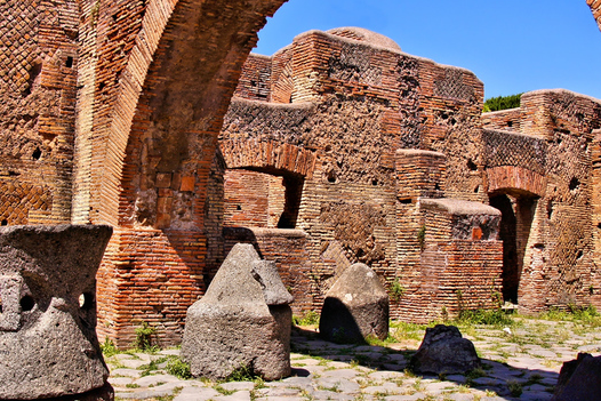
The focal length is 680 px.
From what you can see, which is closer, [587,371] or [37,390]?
[37,390]

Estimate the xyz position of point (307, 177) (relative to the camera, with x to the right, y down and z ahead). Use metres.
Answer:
(0.11, -0.36, 10.80)

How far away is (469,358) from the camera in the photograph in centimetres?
720

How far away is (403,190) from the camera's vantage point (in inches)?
465

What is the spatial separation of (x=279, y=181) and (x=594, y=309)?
296 inches

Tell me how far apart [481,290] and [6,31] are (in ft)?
27.5

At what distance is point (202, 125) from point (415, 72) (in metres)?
5.35

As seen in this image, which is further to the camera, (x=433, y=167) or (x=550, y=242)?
(x=550, y=242)

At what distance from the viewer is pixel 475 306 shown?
38.0 ft

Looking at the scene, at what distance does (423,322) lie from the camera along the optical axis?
37.4 ft

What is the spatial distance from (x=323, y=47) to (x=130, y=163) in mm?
4425

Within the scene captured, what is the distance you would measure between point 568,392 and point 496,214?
21.4ft

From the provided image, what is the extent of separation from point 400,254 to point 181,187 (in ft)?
15.6

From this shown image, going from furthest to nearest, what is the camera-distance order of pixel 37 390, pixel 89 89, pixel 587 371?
pixel 89 89 → pixel 587 371 → pixel 37 390

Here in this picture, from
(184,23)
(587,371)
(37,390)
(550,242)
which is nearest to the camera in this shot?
(37,390)

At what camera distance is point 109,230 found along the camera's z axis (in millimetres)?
3952

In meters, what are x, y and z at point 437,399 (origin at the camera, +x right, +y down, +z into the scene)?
(1.18, 1.72, 5.92)

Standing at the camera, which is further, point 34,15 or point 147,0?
point 34,15

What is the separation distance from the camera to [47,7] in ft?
30.1

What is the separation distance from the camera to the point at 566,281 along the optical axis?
14429 millimetres

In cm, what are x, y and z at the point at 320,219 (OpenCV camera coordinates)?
(31, 31, 1084)

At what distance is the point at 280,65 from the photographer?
12.0m

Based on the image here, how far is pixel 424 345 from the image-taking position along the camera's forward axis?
7.29 m
